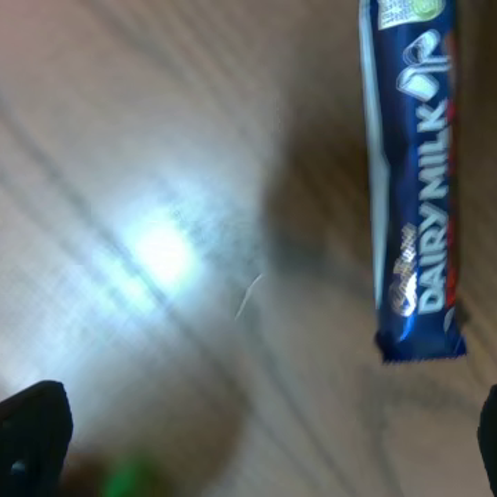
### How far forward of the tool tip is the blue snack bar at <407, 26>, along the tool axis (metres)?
Roughly 0.087 m ahead of the tips.

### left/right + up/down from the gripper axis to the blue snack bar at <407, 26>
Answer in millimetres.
You'd move 44 mm right and 73 mm up.

